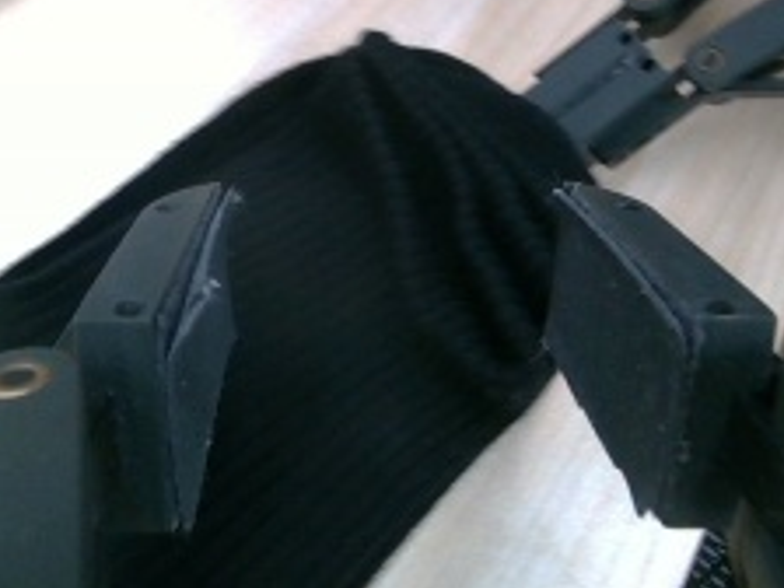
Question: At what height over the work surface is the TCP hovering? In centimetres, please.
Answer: I'd estimate 5.4 cm.

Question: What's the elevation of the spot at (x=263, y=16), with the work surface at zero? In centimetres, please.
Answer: Its height is 0.0 cm.

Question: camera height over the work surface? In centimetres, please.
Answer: The camera is at 15.6 cm.

